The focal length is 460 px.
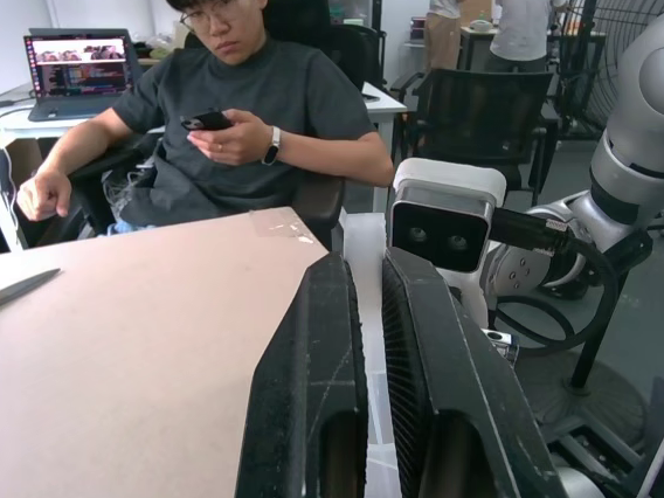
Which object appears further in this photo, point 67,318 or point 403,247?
point 67,318

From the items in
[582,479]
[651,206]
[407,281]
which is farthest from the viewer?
[582,479]

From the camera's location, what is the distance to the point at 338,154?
903 mm

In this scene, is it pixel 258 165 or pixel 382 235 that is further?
pixel 258 165

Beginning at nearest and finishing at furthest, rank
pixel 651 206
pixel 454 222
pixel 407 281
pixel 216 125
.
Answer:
pixel 407 281, pixel 454 222, pixel 651 206, pixel 216 125

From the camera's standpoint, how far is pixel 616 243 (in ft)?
1.03

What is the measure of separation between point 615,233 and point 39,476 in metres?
0.42

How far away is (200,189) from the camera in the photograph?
92.6 centimetres

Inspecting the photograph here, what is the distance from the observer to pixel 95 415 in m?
0.35

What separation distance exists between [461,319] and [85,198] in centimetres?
108.2

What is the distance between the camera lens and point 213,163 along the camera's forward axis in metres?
0.93

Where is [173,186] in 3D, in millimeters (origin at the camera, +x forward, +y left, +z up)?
(925, 319, 127)

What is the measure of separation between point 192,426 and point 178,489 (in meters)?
0.05

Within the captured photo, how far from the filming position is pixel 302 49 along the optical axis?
3.258 ft

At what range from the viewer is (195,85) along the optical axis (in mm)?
993

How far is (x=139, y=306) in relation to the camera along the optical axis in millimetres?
469

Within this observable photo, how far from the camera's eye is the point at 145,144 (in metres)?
1.06

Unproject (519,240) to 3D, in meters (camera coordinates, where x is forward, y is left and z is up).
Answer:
(0.233, -0.094, 0.004)

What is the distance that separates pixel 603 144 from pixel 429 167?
0.482ft

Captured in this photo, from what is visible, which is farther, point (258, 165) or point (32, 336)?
point (258, 165)

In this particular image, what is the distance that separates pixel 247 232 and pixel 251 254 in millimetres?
63

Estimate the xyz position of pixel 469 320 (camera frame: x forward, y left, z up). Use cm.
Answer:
(7.1, -2.1, -1.1)

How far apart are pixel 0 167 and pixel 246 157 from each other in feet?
2.84
